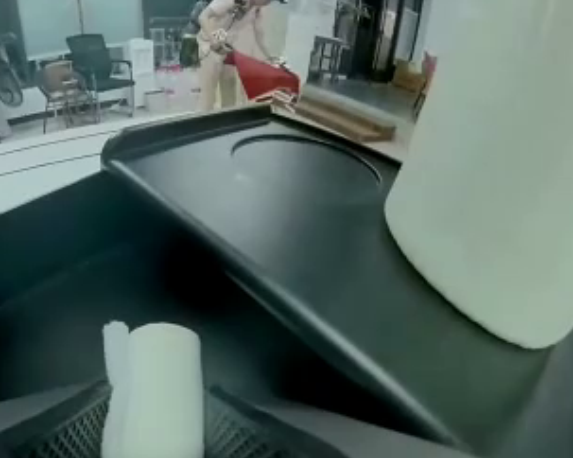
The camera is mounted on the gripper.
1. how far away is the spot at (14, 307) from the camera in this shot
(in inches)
4.1 inches
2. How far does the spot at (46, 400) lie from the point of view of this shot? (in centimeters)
5.3 centimeters
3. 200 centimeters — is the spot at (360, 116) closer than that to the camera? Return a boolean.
false
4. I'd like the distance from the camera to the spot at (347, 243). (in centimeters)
10.9 centimeters
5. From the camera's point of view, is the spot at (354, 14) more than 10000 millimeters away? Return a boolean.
false
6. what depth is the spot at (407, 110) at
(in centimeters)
487.1 centimeters
